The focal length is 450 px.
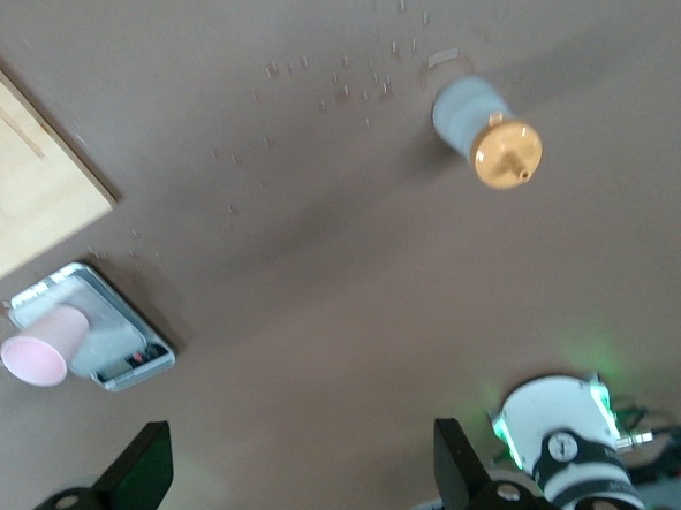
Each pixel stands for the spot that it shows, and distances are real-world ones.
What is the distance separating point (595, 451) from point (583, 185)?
35.7cm

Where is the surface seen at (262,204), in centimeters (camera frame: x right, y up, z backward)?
(-9.9, 6.3, -56.0)

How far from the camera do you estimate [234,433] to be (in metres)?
0.791

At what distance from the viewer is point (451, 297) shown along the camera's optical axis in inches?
24.84

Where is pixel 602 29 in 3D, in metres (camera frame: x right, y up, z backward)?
(0.265, 0.229, -0.457)

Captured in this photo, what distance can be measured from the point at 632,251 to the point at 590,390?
9.40 inches

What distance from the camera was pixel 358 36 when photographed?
0.462 metres

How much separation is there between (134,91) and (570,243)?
563 millimetres

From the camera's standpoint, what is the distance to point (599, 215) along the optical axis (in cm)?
56.4

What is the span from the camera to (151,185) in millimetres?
548

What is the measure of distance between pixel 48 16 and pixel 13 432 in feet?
2.414

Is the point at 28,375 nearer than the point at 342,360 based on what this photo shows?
Yes

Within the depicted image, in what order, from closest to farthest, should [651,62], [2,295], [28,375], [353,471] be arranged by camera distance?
[651,62] < [28,375] < [2,295] < [353,471]

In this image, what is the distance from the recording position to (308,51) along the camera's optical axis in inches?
18.47

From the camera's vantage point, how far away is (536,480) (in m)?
0.617

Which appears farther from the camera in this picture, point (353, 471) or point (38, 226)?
point (353, 471)

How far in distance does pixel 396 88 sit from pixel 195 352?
19.20 inches

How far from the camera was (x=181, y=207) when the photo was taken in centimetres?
56.4

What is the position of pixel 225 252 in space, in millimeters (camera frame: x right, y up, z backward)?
(-155, 3, -597)

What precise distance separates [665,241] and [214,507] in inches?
36.98

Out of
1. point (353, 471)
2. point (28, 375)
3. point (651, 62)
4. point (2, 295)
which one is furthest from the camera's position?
point (353, 471)

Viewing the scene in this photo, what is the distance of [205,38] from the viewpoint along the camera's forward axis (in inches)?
18.24
